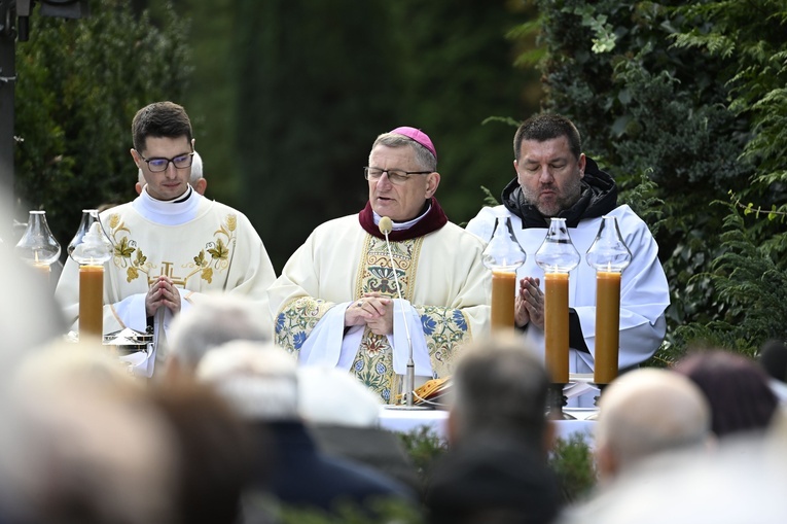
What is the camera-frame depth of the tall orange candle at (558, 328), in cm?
1035.2
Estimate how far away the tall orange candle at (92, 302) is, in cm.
1053.1
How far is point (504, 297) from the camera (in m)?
10.31
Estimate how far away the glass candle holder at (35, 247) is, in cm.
1109.4
